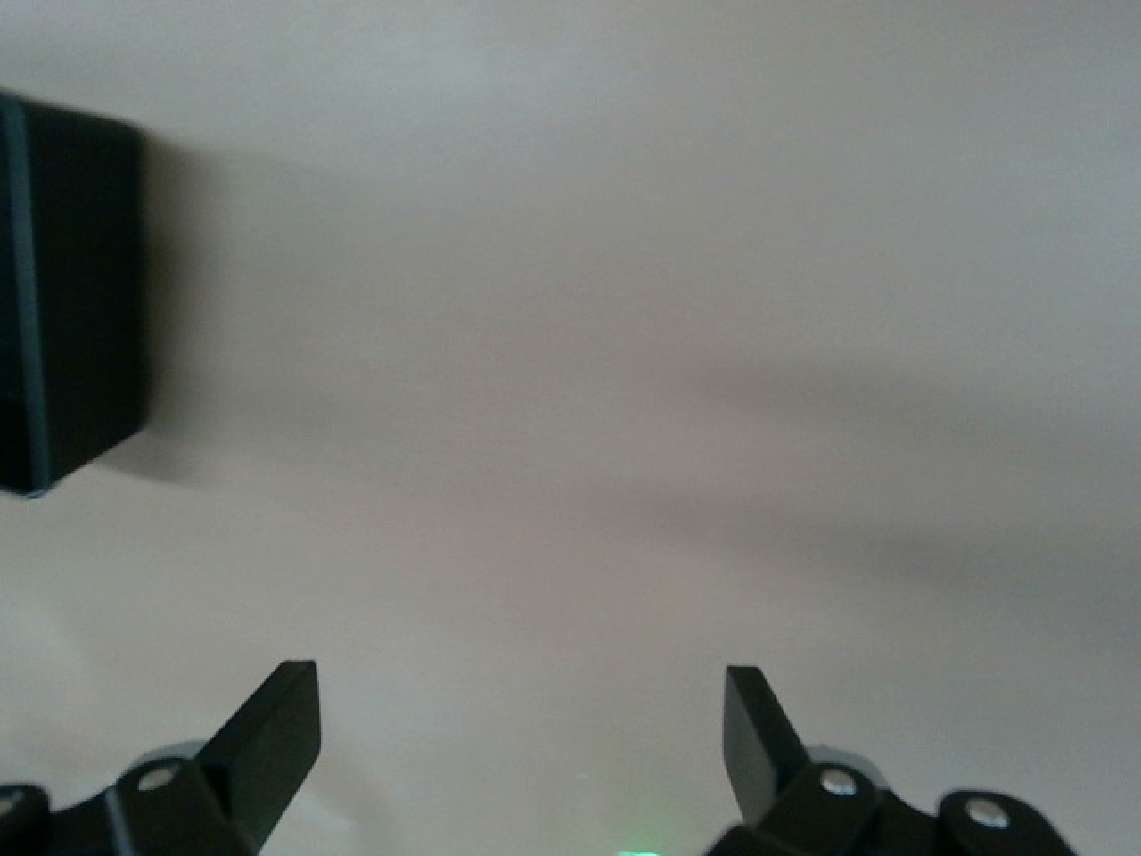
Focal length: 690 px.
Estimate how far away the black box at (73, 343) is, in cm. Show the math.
Actual size ≈ 21.9 cm
Edges: (73, 113), (73, 469)
Size in pixels = 469 - 113 = 356 px
Depth = focal length · actual size / size in pixels = 690 · 21.9 / 356 = 42.4 cm
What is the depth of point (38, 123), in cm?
36.7
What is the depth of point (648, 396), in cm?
45.9
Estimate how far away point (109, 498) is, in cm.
54.6
